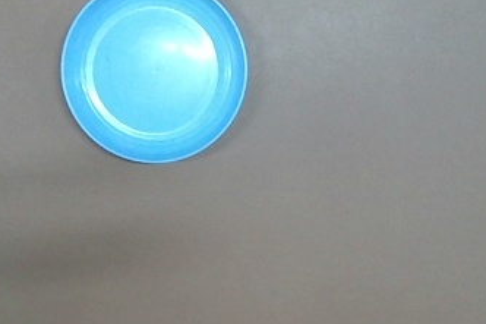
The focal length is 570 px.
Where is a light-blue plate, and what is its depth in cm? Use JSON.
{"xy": [154, 60], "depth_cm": 61.7}
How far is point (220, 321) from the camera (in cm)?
65.6
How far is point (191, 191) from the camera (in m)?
0.638
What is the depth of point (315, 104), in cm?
62.9
